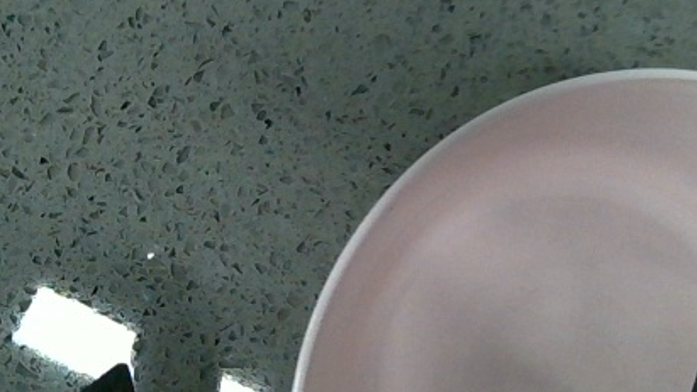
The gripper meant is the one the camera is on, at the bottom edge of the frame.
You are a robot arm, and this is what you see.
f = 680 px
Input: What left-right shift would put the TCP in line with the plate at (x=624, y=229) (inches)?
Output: 2.1 in right, roughly.
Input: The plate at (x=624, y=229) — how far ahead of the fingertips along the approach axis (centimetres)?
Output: Approximately 5.3 cm.
